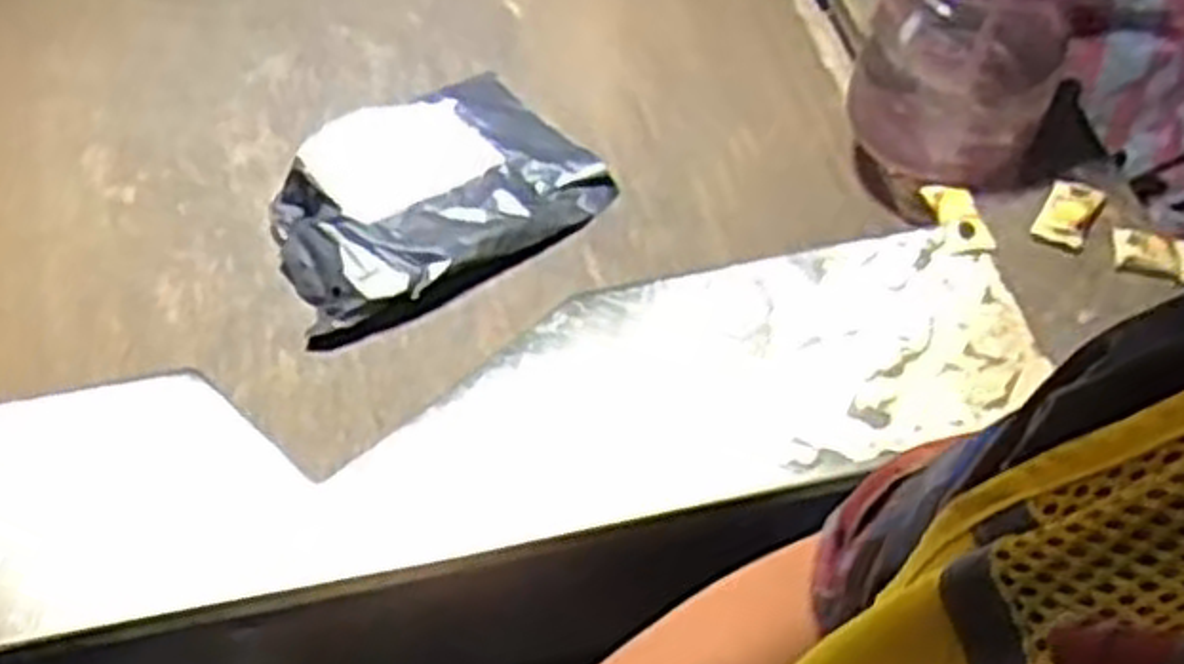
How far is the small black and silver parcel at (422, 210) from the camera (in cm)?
82.7
